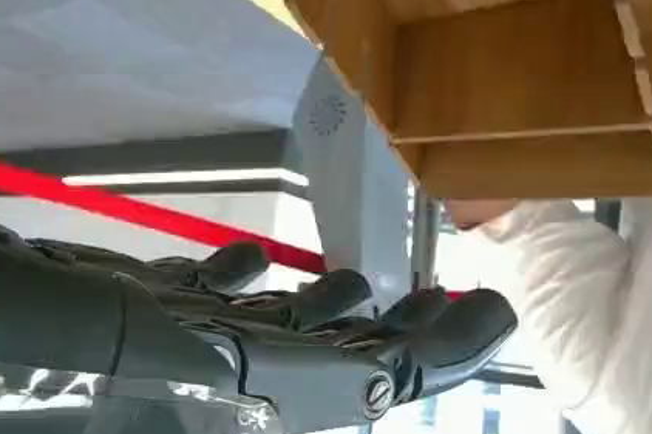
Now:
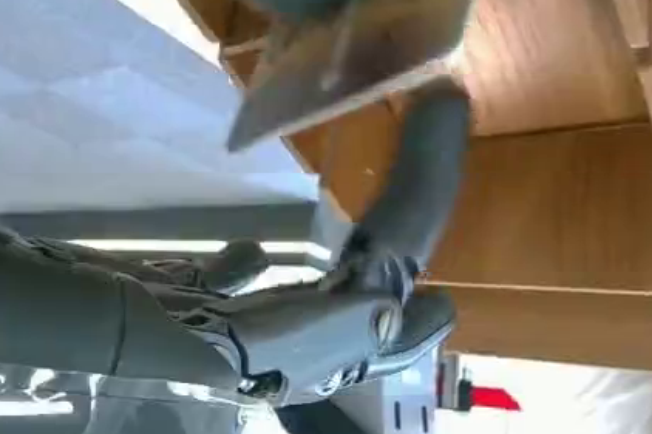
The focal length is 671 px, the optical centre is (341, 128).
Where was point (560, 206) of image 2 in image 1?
[527, 66]
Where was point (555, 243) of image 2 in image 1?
[524, 97]
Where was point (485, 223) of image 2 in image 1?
[464, 86]
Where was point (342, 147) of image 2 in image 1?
[337, 22]
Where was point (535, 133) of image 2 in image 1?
[505, 7]
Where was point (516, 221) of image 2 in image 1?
[491, 82]
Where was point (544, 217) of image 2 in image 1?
[514, 76]
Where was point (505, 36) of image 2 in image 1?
out of view
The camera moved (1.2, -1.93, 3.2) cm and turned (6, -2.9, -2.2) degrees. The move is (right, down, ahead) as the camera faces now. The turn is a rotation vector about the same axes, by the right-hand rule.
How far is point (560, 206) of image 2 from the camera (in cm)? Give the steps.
Same point in image 1: (527, 66)
Lens distortion: small
Without the rotation = (527, 66) rotated by (-6, 2.9, 2.2) degrees = (564, 144)
Disparity in y = 144 - 206 = -62 px
Pixels from centre = 144 - 128 = 16 px
Depth = (focal length · move down - pixels from centre · move ahead) / disparity = (671 · (-1.93) - 16 · 3.2) / (-62) = (-1295.03 - 51.2) / (-62) = -1346.23 / (-62) = 21.7 cm
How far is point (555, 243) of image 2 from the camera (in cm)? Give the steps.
Same point in image 1: (524, 97)
Lens distortion: small
Without the rotation = (524, 97) rotated by (-6, 2.9, 2.2) degrees = (561, 175)
Disparity in y = 175 - 243 = -68 px
Pixels from centre = 175 - 128 = 47 px
Depth = (focal length · move down - pixels from centre · move ahead) / disparity = (671 · (-1.93) - 47 · 3.2) / (-68) = (-1295.03 - 150.4) / (-68) = -1445.43 / (-68) = 21.3 cm
